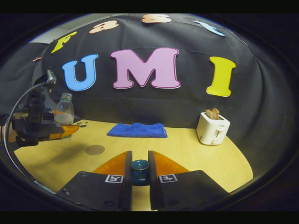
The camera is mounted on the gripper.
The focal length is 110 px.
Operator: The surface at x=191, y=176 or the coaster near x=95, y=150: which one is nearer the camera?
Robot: The surface at x=191, y=176.
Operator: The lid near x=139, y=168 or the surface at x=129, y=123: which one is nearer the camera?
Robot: The lid near x=139, y=168.
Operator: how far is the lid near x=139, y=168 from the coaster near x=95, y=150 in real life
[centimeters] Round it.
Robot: 45 centimeters.
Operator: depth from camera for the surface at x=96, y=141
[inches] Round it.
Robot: 20 inches.
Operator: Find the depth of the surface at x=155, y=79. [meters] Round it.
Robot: 0.56 meters.
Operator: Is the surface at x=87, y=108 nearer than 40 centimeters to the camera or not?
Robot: No.
